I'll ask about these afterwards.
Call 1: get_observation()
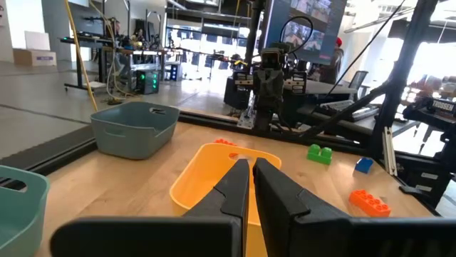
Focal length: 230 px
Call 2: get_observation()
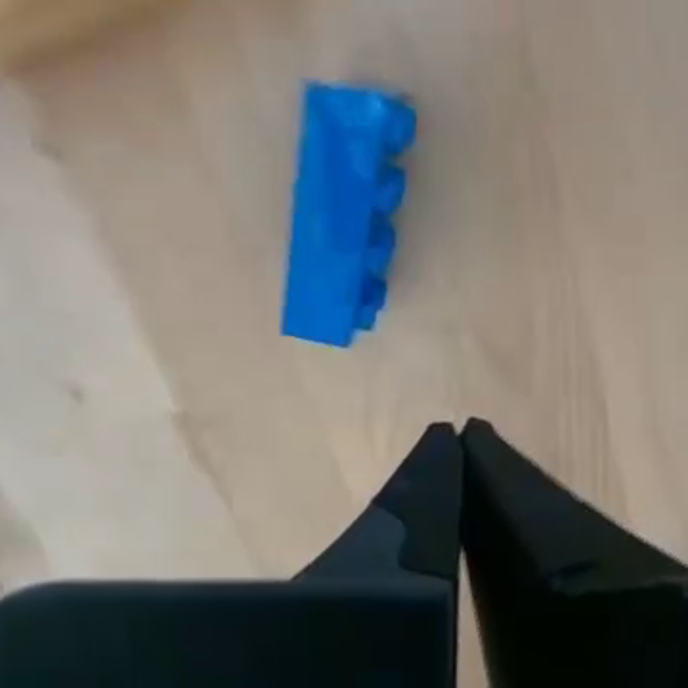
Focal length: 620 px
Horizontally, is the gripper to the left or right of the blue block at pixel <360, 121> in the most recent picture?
Right.
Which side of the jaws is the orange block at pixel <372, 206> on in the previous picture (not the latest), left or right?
Right.
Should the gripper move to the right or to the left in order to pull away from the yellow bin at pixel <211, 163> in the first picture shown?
Right.
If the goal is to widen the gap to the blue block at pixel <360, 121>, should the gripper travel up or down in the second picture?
Down.
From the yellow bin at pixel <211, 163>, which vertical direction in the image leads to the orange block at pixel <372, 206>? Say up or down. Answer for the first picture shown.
Down.
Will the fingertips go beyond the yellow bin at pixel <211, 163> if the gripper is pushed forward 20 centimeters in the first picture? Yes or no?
No.
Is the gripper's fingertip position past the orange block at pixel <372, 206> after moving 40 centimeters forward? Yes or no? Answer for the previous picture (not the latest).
Yes.
